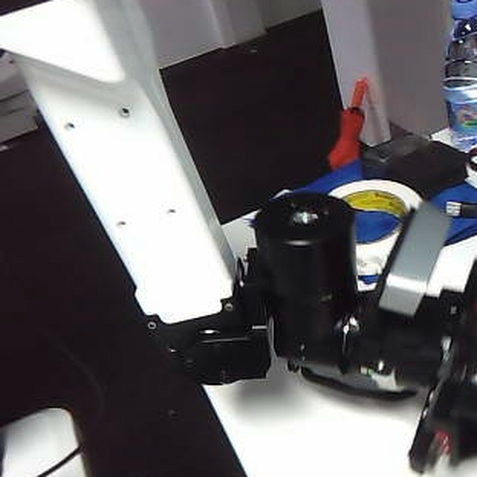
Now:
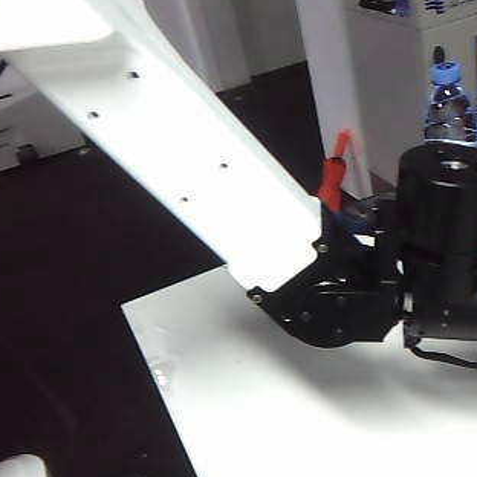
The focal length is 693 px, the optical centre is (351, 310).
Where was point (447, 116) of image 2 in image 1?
[468, 53]
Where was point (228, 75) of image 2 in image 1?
[241, 27]
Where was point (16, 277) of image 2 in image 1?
[40, 240]
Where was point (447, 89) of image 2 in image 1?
[467, 24]
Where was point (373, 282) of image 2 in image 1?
moved
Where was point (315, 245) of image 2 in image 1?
moved
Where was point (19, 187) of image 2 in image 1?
[38, 150]
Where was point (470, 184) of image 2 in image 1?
moved
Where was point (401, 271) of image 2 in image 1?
moved
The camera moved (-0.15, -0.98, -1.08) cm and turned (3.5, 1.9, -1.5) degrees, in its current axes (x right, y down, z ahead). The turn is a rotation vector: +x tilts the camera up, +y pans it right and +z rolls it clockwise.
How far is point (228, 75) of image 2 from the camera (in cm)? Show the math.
In image 1: (241, 27)
Lens distortion: small
Without the rotation = (241, 27) rotated by (-3.5, -1.9, 1.5) degrees = (227, 71)
Shift in y = 71 - 75 = -4 px, too small to triangulate
Depth ≈ 362.9 cm
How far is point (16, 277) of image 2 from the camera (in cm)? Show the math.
In image 1: (40, 240)
Lens distortion: small
Without the rotation = (40, 240) rotated by (-3.5, -1.9, 1.5) degrees = (15, 273)
Shift in y = 273 - 277 = -4 px, too small to triangulate
Depth ≈ 253.7 cm
